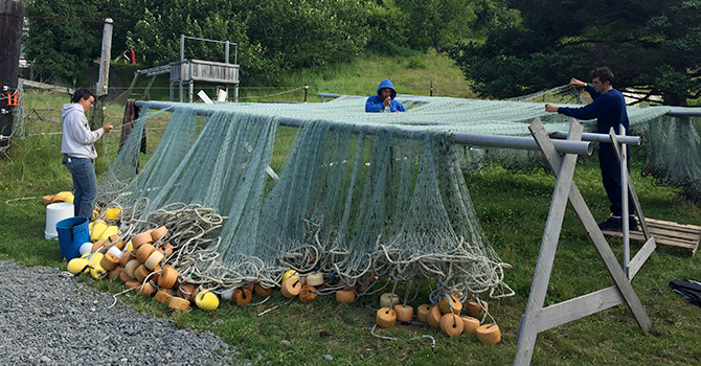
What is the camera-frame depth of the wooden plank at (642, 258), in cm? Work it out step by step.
Edge pixels: (654, 239), (627, 274)
Physical span across the view ≈ 35.9 cm
Apparent span = sqrt((654 - 627)^2 + (274 - 239)^2) = 44 px
Focal length ≈ 560 px
Distance from the camera = focal length * physical span / apparent span = 560 * 35.9 / 44 = 456.9 cm
